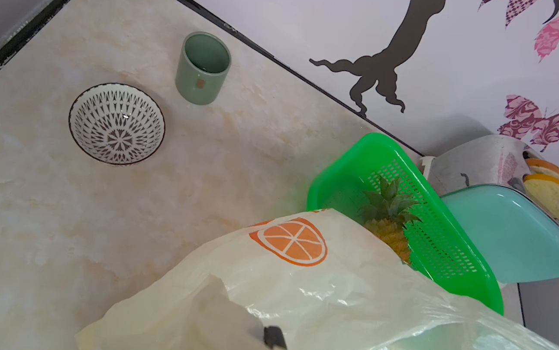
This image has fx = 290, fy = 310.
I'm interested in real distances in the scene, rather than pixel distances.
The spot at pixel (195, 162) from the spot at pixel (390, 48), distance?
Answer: roughly 44.5 cm
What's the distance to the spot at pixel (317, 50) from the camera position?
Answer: roughly 64.1 cm
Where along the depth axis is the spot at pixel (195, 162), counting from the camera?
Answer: roughly 46.2 cm
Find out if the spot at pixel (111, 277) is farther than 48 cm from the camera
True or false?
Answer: false
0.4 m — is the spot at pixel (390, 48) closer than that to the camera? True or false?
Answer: false
